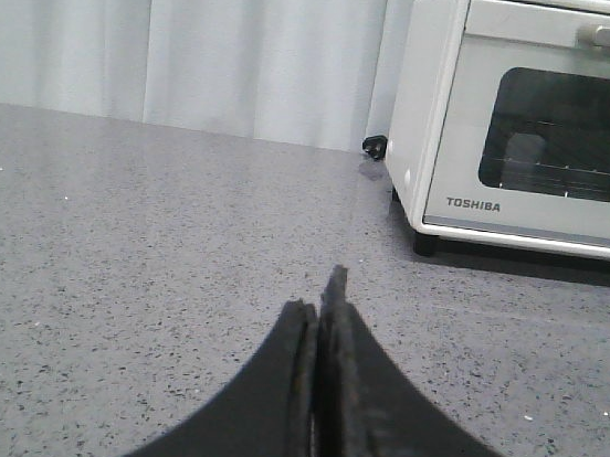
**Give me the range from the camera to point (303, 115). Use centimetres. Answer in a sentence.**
Point (303, 115) has a depth from the camera of 76.3 centimetres.

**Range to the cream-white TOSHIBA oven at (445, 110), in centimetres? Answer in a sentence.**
The cream-white TOSHIBA oven at (445, 110) lies at roughly 38.3 centimetres from the camera.

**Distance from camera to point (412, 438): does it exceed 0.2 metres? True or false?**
False

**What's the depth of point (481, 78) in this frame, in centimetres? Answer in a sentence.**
Point (481, 78) lies at roughly 37.3 centimetres from the camera.

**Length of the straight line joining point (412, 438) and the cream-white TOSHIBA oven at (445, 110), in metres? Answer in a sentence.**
Measured point to point, point (412, 438) and the cream-white TOSHIBA oven at (445, 110) are 0.344 metres apart.

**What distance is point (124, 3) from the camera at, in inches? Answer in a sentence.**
The distance from the camera to point (124, 3) is 28.2 inches.

